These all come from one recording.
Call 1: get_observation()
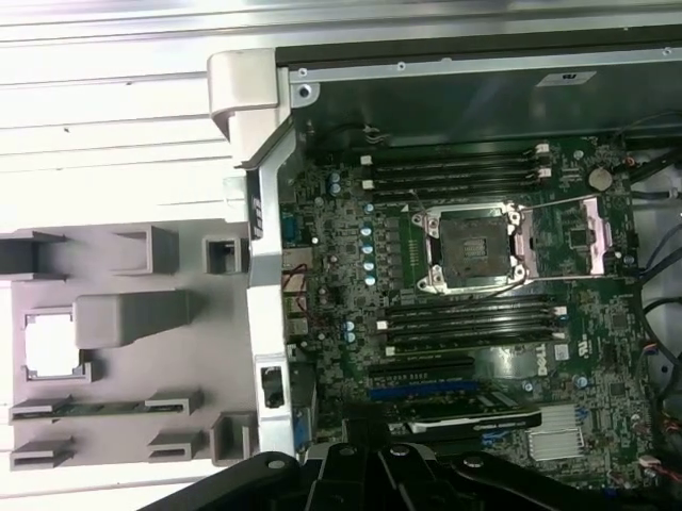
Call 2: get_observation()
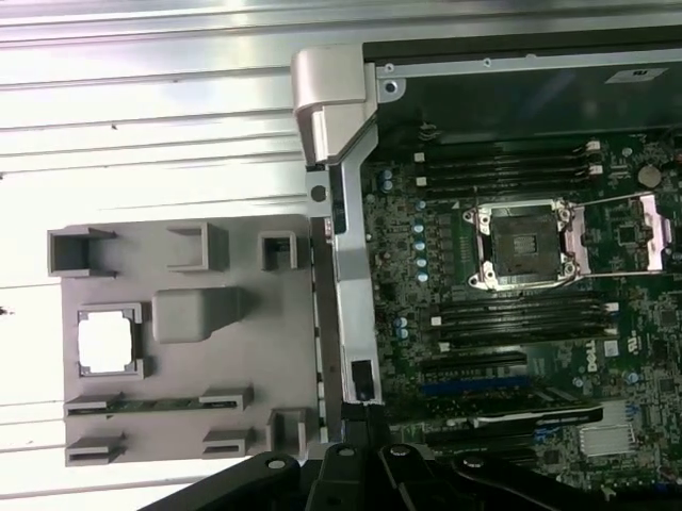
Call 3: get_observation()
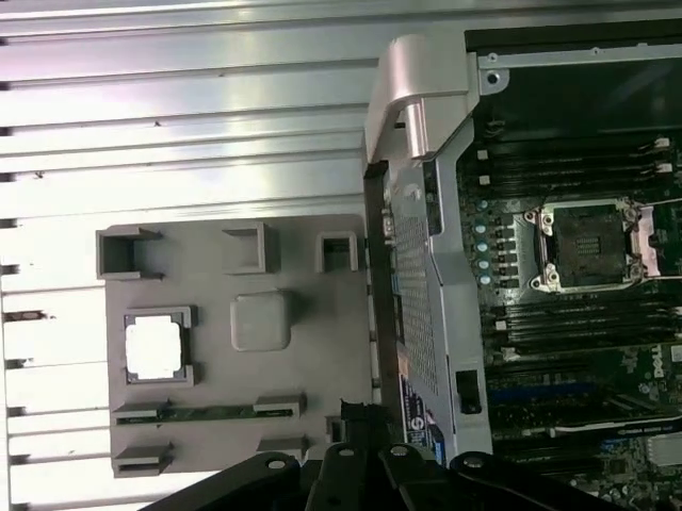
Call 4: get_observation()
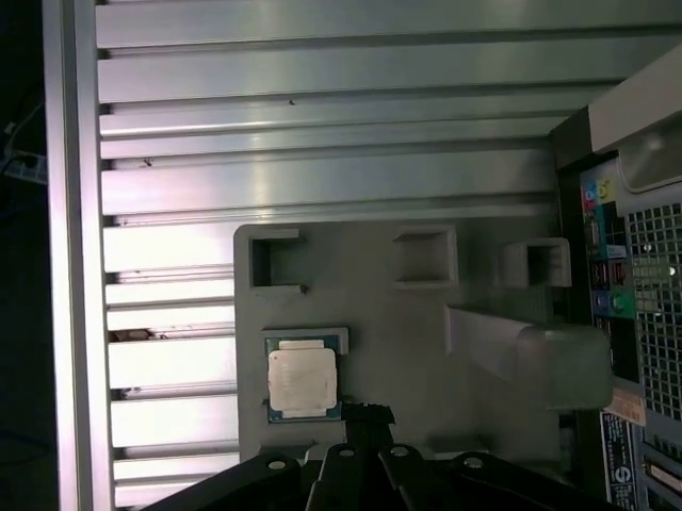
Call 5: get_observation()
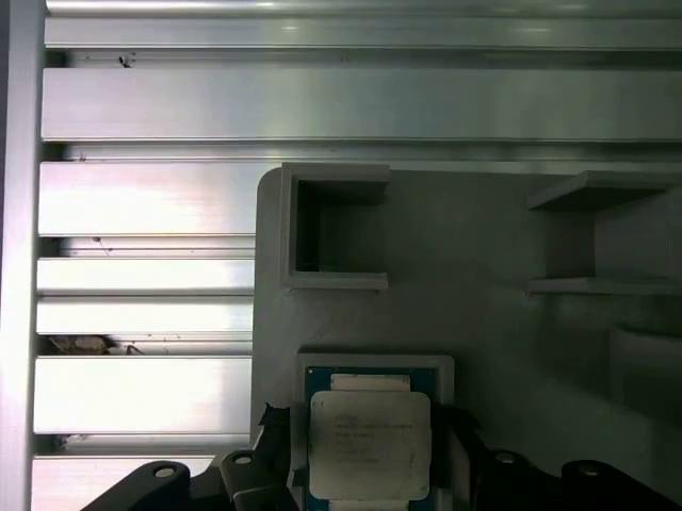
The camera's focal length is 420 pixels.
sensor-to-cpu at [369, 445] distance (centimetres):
14.8
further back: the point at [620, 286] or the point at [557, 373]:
point at [557, 373]
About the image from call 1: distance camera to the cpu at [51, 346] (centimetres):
34.9
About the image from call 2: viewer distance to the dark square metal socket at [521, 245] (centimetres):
36.0
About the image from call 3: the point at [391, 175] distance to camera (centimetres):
30.7
